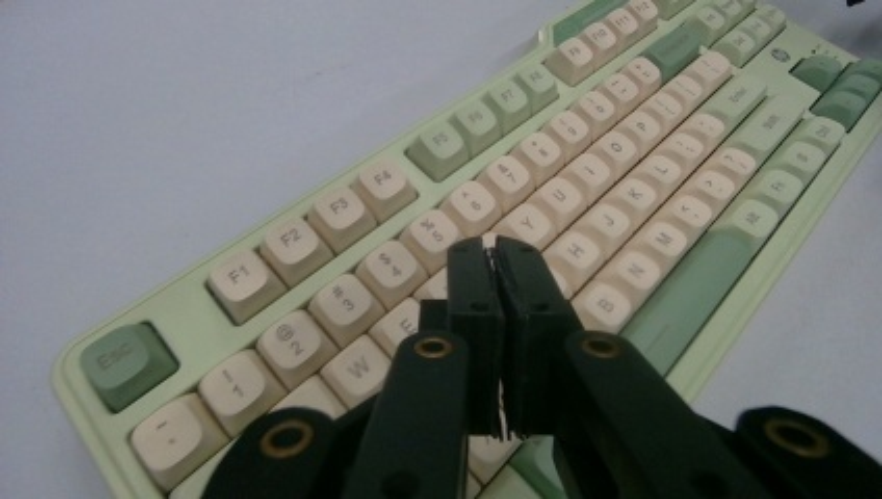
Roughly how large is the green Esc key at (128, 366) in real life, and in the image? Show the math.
True size ≈ 1.9 cm
Edge pixels: (107, 335), (146, 391)
Apparent size = √((146 - 107)² + (391 - 335)²) = 68 px
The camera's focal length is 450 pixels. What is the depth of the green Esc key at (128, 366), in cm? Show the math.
Depth = focal length · true size / apparent size = 450 · 1.9 / 68 = 12.6 cm
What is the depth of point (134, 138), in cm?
21.6
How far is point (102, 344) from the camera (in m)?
0.12
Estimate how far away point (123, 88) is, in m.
0.23
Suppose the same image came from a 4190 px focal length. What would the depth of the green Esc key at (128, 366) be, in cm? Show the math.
Depth = focal length · true size / apparent size = 4190 · 1.9 / 68 = 117.1 cm
